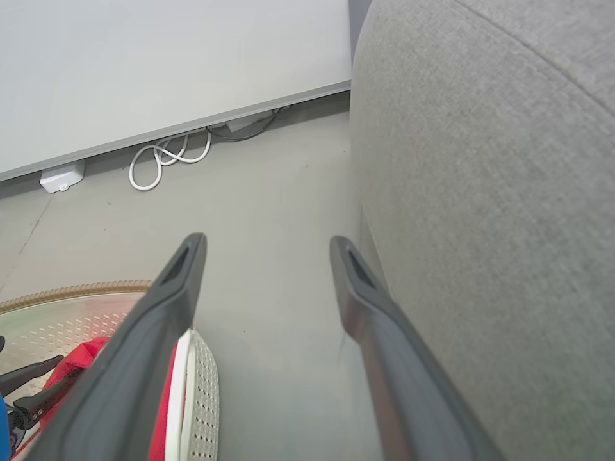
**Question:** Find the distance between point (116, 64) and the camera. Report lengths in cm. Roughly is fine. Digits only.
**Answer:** 50

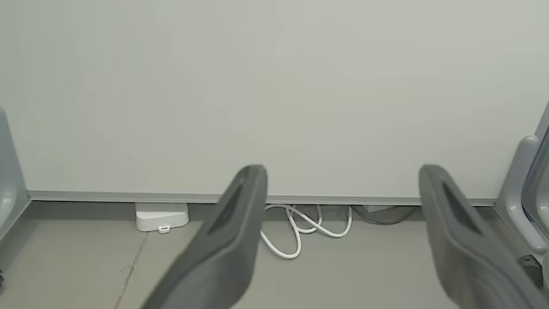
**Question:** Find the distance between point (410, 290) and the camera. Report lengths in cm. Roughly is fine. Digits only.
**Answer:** 71

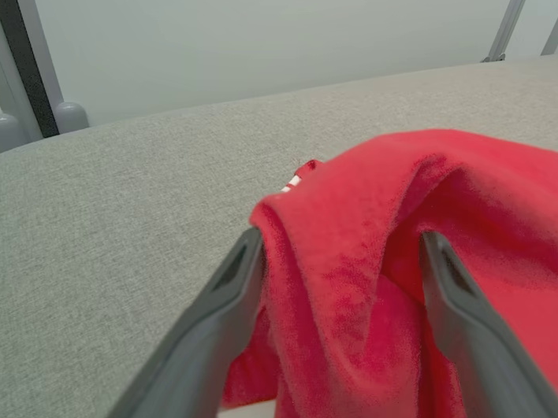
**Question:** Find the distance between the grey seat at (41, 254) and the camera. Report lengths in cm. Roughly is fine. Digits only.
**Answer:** 24

